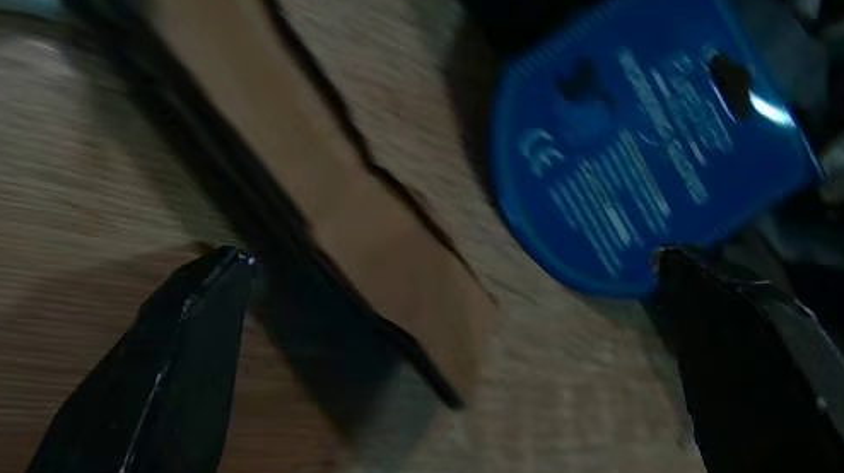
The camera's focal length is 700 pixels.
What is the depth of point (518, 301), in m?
0.16
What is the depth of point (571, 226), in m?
0.16
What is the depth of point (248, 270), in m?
0.11
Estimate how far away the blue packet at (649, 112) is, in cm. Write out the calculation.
Actual span ≈ 6.7 cm
Endpoints: (585, 10), (729, 237)
Span in pixels = √((729 - 585)² + (237 - 10)²) = 269 px
Distance = focal length · actual span / span in pixels = 700 · 6.7 / 269 = 17.4 cm
